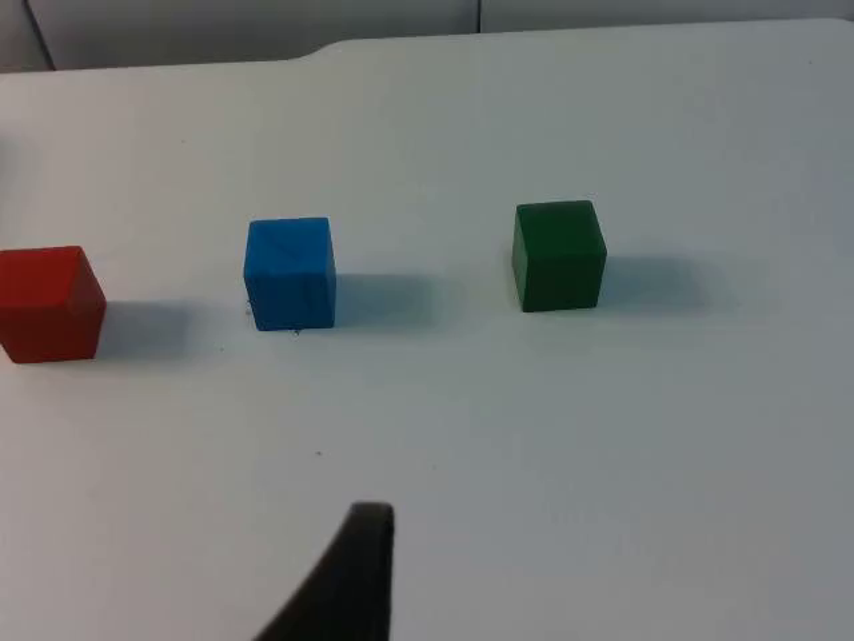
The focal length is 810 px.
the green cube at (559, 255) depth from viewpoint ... 489 mm
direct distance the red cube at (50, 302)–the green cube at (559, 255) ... 297 mm
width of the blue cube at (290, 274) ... 55 mm
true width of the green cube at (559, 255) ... 62 mm
